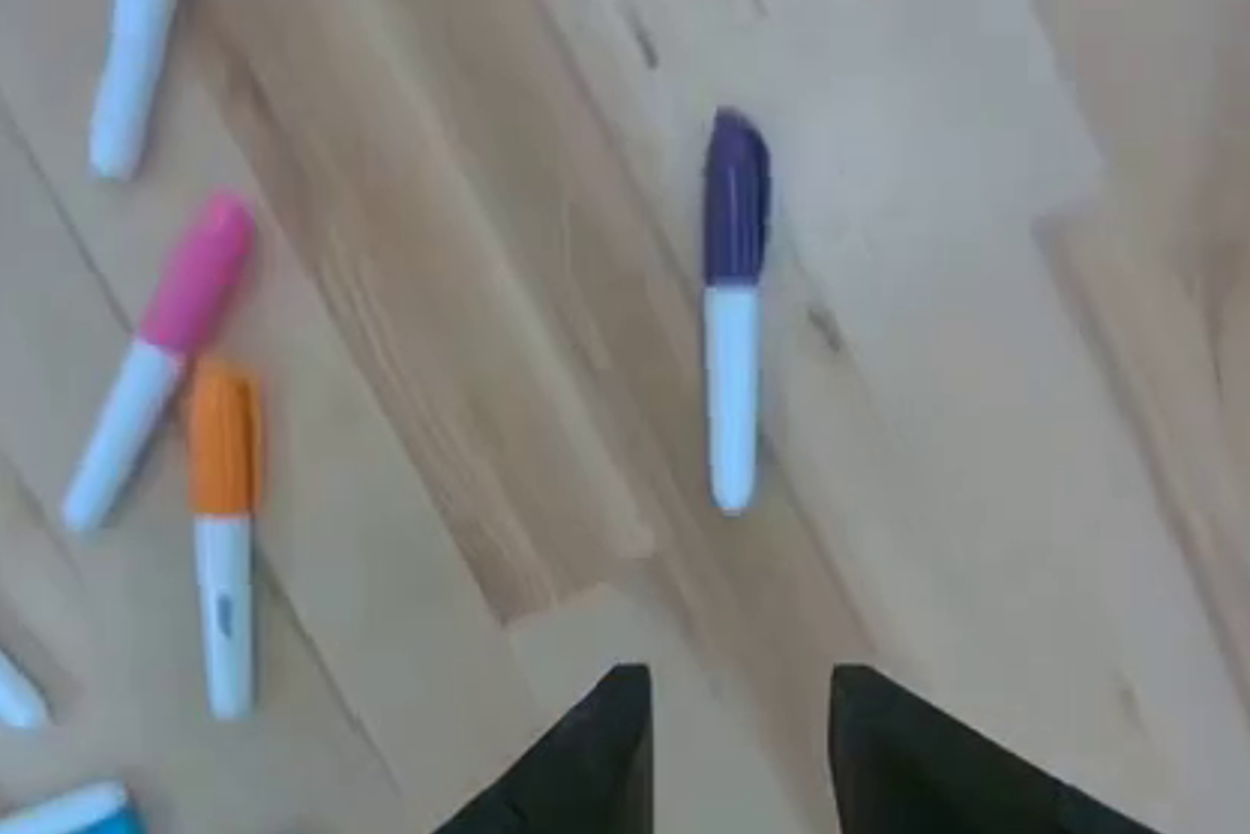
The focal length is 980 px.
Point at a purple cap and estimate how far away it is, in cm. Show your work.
Position in the image: (741, 154)
Opposite edges: (737, 112), (737, 283)
Size in the image = 283 − 112 = 171 px
Physical size ≈ 3.7 cm
Distance = focal length × physical size / size in the image = 980 × 3.7 / 171 = 21.2 cm
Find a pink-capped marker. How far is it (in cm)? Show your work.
Position in the image: (214, 250)
Opposite edges: (75, 528), (240, 198)
Size in the image = √((240 − 75)² + (528 − 198)²) = 369 px
Physical size ≈ 8.8 cm
Distance = focal length × physical size / size in the image = 980 × 8.8 / 369 = 23.4 cm
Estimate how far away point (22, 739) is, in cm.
24.8
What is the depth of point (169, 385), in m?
0.225
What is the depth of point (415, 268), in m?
0.228
